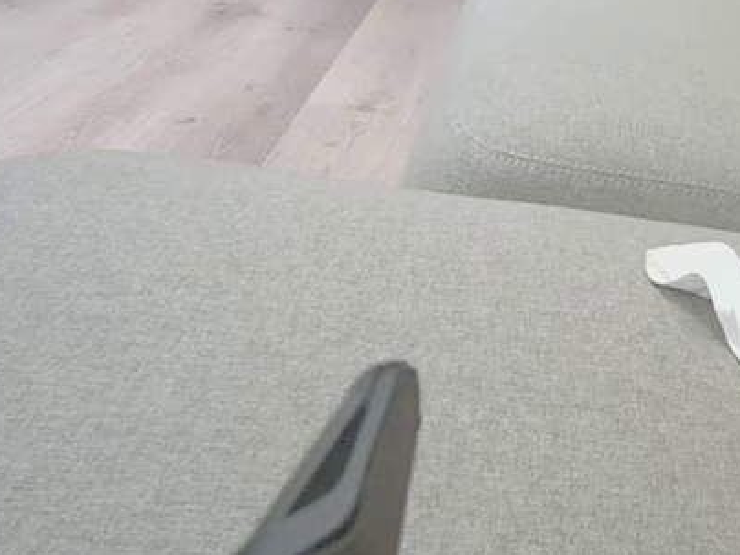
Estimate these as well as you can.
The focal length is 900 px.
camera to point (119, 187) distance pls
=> 481 mm.
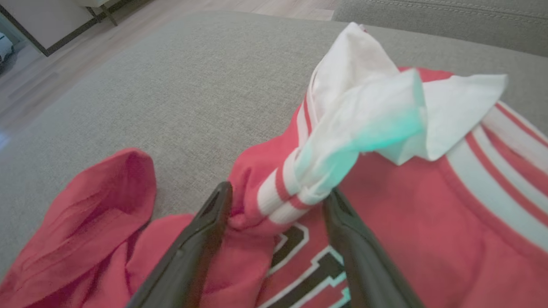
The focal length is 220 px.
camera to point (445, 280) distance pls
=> 80 mm.
